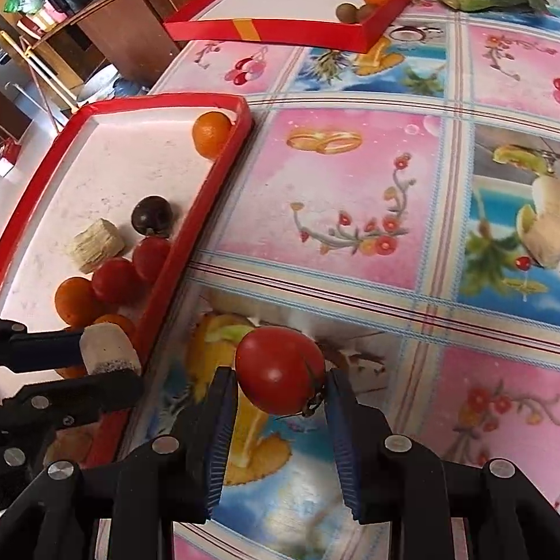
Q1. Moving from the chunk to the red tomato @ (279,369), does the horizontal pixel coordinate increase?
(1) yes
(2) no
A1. 1

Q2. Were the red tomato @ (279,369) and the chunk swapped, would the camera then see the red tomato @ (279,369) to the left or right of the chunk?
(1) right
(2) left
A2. 2

